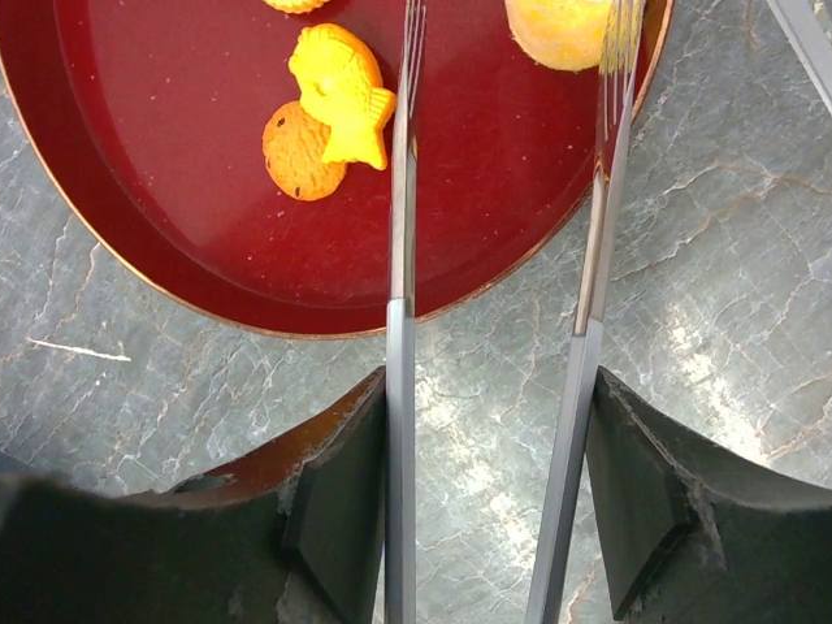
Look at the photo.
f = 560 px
I need to know whether the fish-shaped biscuit at (x=338, y=85) is less than 37cm from the hand's fingertips. Write 1 for yes and 0 for no.

1

